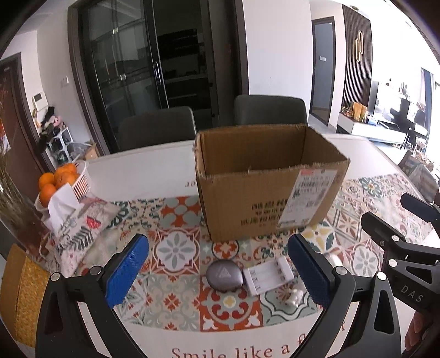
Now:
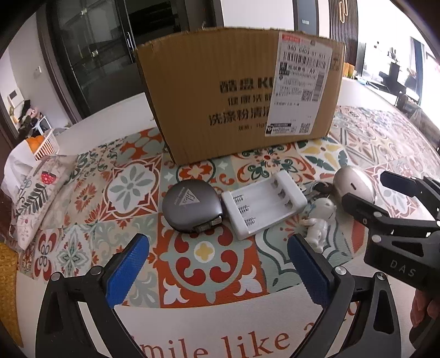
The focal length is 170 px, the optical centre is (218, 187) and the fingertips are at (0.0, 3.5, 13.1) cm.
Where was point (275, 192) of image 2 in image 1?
[276, 269]
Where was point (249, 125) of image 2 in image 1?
[266, 224]
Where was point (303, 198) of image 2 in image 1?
[292, 275]
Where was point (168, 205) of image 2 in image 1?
[210, 274]
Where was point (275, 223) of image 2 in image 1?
[273, 288]
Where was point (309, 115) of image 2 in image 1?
[309, 214]
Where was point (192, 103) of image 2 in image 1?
[232, 214]
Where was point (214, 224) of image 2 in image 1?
[237, 287]
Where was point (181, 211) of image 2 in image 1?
[219, 280]
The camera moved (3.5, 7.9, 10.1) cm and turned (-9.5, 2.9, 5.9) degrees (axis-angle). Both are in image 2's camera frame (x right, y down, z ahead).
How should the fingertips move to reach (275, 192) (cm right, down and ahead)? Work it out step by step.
In image 1: (276, 269)
Lens distortion: too large to triangulate
Depth ≈ 16.7 cm
Right of the camera ≈ 5.9 cm
Down from the camera ≈ 0.6 cm
Offset = (right, down, depth) - fingertips = (5.9, 0.6, 16.7) - (0.0, 3.5, 13.1) = (5.9, -2.9, 3.6) cm
Between the fingers? no
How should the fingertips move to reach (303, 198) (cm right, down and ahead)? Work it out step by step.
In image 1: (292, 275)
Lens distortion: too large to triangulate
Depth ≈ 14.9 cm
Right of the camera ≈ 8.3 cm
Down from the camera ≈ 1.1 cm
Offset = (right, down, depth) - fingertips = (8.3, 1.1, 14.9) - (0.0, 3.5, 13.1) = (8.3, -2.4, 1.8) cm
Between the fingers? no
